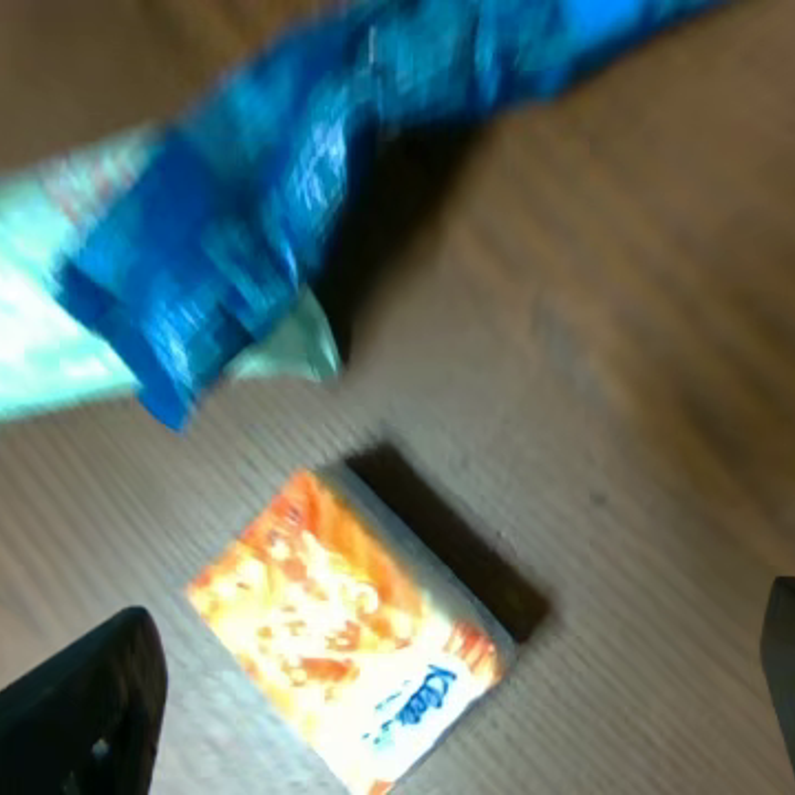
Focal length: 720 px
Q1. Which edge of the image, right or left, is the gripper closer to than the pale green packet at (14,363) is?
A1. right

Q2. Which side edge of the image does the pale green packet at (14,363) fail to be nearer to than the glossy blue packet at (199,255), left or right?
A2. right

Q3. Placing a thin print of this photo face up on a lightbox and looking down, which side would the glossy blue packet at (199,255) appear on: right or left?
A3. left

